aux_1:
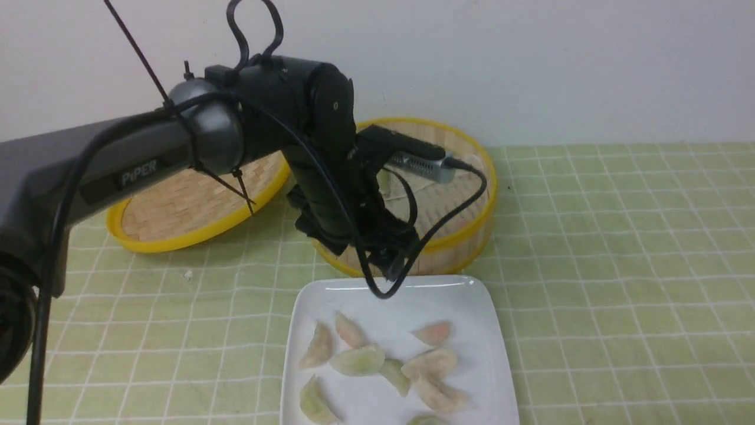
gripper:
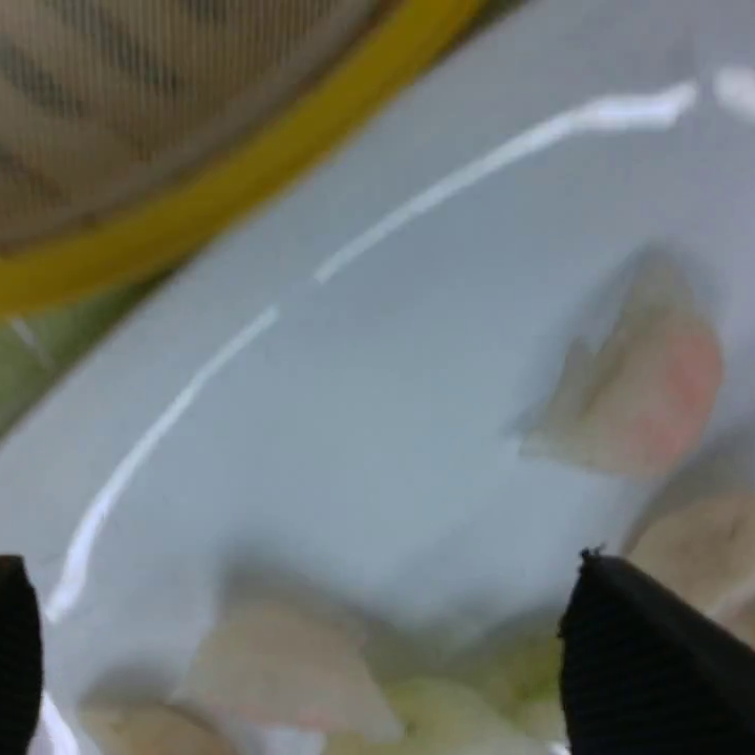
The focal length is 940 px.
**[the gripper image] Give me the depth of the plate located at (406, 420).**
Maybe 0.194 meters.

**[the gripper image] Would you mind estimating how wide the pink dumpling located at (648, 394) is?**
I'd estimate 0.034 meters.

